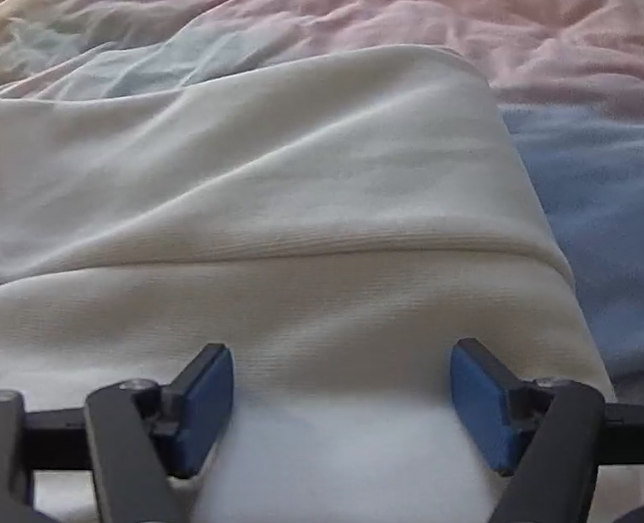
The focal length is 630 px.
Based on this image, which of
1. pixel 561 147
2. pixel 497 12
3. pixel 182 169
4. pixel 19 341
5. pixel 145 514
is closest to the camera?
pixel 145 514

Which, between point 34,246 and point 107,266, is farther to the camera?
point 34,246

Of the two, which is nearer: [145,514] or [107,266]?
[145,514]

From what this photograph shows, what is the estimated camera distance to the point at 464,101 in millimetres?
234

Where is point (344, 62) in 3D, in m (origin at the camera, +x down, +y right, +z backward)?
(-0.085, 0.010, -0.260)

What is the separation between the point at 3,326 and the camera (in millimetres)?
163

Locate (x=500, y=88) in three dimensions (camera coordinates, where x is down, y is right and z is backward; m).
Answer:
(-0.090, 0.094, -0.313)

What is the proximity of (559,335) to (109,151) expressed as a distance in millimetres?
179

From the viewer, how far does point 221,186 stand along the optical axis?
0.608 feet

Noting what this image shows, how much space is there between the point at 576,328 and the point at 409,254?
53mm

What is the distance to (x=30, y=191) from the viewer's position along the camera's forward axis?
228mm

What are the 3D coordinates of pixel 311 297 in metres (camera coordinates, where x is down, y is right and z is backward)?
(0.009, -0.003, -0.163)

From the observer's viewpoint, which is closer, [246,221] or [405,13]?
[246,221]

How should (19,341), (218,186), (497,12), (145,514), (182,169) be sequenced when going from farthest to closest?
1. (497,12)
2. (182,169)
3. (218,186)
4. (19,341)
5. (145,514)

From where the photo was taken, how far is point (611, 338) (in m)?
0.192

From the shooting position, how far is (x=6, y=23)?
1.383 feet

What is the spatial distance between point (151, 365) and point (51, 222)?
0.298 feet

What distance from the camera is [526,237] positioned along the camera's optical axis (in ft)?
0.564

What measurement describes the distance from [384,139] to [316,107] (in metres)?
0.045

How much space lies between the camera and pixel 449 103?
0.760ft

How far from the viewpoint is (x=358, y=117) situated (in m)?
0.227

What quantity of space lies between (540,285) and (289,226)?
2.77 inches

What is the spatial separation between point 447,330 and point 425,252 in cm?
3.5
